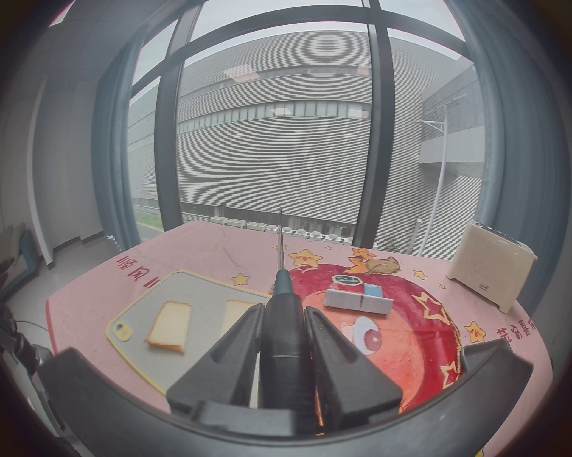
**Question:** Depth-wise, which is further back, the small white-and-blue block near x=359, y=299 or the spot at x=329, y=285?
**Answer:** The spot at x=329, y=285.

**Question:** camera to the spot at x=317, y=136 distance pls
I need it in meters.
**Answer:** About 0.735 meters.

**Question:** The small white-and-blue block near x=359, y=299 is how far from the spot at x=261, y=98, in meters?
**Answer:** About 1.024 meters.

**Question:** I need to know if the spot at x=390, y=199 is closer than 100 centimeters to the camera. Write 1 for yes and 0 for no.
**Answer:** 1

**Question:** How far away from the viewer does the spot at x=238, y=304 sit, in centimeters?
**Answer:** About 23.3 centimeters.

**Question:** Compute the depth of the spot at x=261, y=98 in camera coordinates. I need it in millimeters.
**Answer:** About 725 millimeters.

